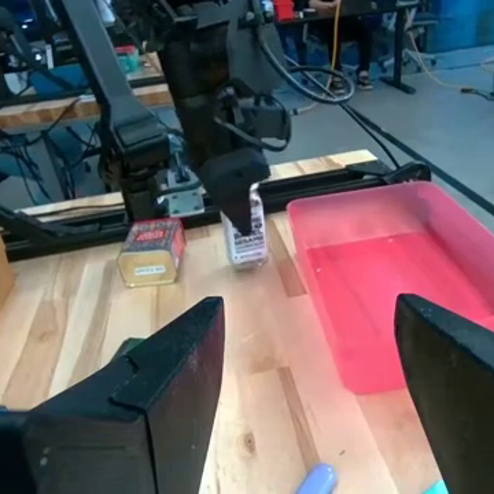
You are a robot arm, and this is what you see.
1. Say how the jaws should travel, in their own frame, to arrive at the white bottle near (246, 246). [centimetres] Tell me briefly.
It's 5.1 cm left, 13.1 cm down and 40.8 cm forward.
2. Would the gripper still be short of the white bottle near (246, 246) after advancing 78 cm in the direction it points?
No.
